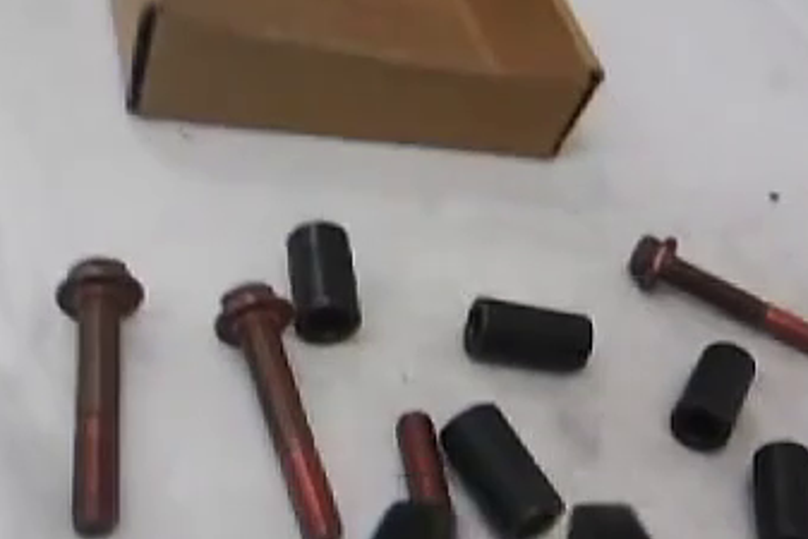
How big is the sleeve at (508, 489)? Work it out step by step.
Actual span ≈ 3.6 cm
Endpoints: (458, 413), (539, 535)
Span in the image = sqrt((539 - 458)^2 + (535 - 413)^2) = 146 px
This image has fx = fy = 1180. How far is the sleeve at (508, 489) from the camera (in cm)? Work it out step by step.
Distance from the camera = focal length * actual span / span in the image = 1180 * 3.6 / 146 = 29.1 cm
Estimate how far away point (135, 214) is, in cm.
32.6
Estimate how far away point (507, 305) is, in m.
0.33
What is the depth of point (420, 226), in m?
0.36
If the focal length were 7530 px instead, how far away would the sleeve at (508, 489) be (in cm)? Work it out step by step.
Distance from the camera = focal length * actual span / span in the image = 7530 * 3.6 / 146 = 185.7 cm
